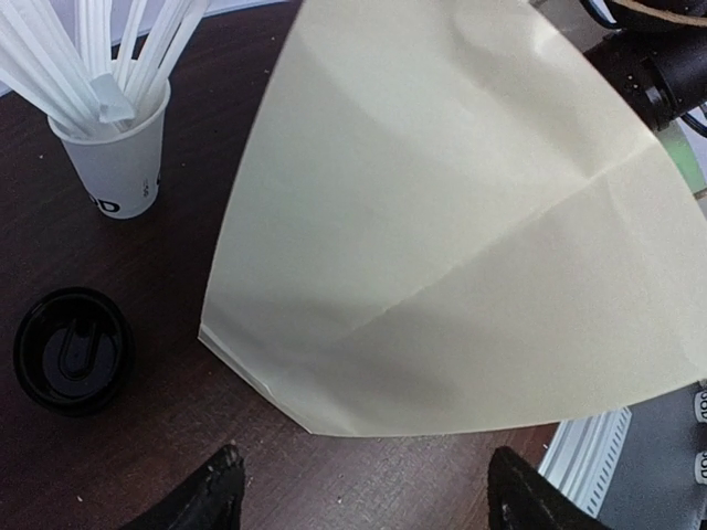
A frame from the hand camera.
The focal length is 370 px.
Ignoring sideways offset, the lid is ahead of the fingertips along the approach axis by 10 cm.
Looking down the gripper's axis, the fingertips are behind the paper bag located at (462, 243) by 2 cm.
The left/right gap between the gripper fingers and the lid measures 21 cm to the left.
The lateral offset of the paper bag from the gripper fingertips is 2 cm to the right.
